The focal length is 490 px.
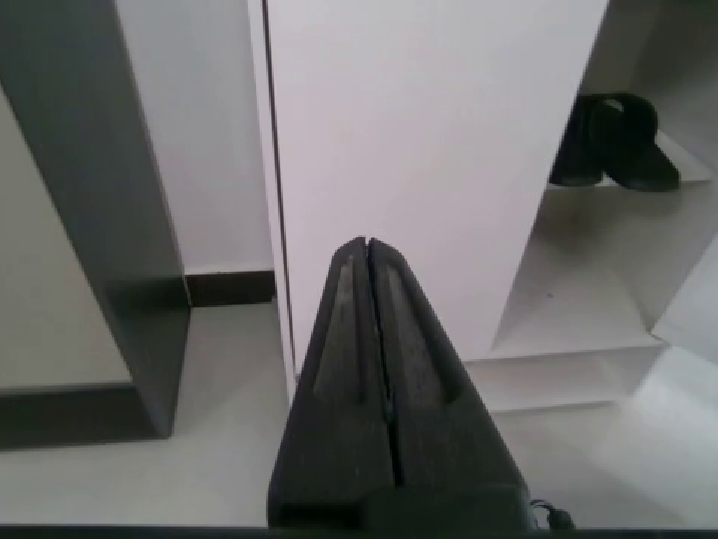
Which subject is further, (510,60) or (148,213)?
(148,213)

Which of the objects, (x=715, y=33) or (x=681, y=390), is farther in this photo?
(x=681, y=390)

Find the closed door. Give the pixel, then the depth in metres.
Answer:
(419, 135), 0.447 metres

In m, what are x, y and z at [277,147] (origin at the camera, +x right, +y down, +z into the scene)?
(-0.075, -0.113, 0.449)

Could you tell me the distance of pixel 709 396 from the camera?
0.81m

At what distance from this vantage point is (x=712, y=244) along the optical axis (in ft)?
1.92

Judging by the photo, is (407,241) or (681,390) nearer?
(407,241)

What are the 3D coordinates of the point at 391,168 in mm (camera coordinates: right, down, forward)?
(30, -95, 466)

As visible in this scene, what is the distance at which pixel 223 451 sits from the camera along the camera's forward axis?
0.69 metres

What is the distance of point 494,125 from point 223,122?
40.9 cm

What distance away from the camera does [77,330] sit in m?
0.53

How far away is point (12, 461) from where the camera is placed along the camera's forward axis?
65.3 centimetres

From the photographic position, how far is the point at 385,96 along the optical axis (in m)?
0.42

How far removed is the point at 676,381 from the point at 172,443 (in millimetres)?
805

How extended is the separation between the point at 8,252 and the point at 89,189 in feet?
0.32

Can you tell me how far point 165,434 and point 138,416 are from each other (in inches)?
2.08

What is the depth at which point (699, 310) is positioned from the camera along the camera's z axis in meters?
0.63

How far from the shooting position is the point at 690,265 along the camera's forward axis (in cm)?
61.6
